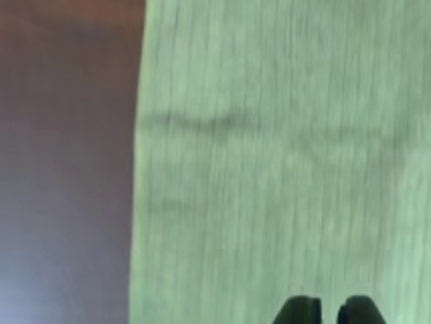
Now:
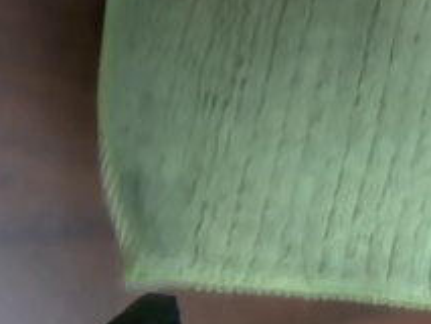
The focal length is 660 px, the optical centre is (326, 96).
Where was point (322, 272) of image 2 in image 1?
out of view
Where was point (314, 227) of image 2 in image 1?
out of view
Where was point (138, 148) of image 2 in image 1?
out of view
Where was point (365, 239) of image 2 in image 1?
out of view
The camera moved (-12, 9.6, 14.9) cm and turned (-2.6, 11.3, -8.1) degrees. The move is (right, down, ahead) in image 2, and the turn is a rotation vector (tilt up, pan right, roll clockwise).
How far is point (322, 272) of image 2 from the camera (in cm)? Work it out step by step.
Match in image 1: out of view, so can't triangulate
Estimated depth ≈ 18.9 cm
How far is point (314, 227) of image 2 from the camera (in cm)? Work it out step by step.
Match in image 1: out of view, so can't triangulate
Estimated depth ≈ 18.7 cm
